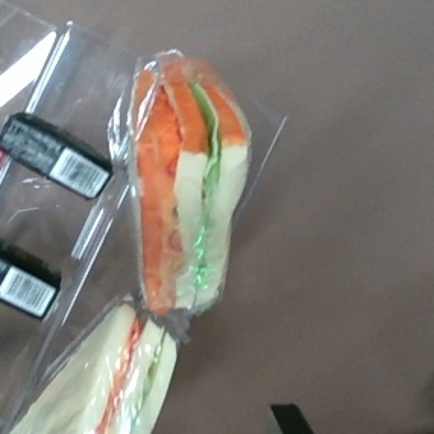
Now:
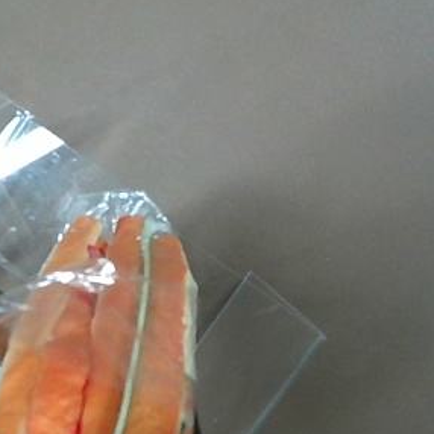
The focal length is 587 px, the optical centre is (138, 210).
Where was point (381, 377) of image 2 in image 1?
[326, 177]
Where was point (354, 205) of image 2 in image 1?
[291, 62]
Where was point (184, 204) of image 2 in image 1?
hidden
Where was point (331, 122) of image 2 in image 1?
[267, 5]
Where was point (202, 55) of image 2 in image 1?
out of view
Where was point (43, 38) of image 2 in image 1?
out of view
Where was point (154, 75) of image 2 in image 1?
out of view
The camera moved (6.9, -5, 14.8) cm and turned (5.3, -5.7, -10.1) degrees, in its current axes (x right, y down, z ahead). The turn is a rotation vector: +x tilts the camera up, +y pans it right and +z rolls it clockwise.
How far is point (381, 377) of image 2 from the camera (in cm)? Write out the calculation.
Match in image 1: (326, 177)
Lens distortion: small
With the camera's turn undone = (326, 177) rotated by (-5.3, 5.7, 10.1) degrees = (391, 271)
Disparity in y = 271 − 377 = -106 px
Pixels from centre = 271 − 210 = 61 px
Depth = (focal length × move down − pixels from centre × move ahead) / disparity = (587 × (-5) − 61 × 14.8) / (-106) = (-2935 − 902.8) / (-106) = -3837.8 / (-106) = 36.2 cm
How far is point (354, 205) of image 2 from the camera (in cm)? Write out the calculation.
Match in image 1: (291, 62)
Lens distortion: small
With the camera's turn undone = (291, 62) rotated by (-5.3, 5.7, 10.1) degrees = (371, 149)
Disparity in y = 149 − 205 = -56 px
Pixels from centre = 149 − 210 = -61 px
Depth = (focal length × move down − pixels from centre × move ahead) / disparity = (587 × (-5) − (-61) × 14.8) / (-56) = (-2935 − (-902.8)) / (-56) = -2032.2 / (-56) = 36.3 cm
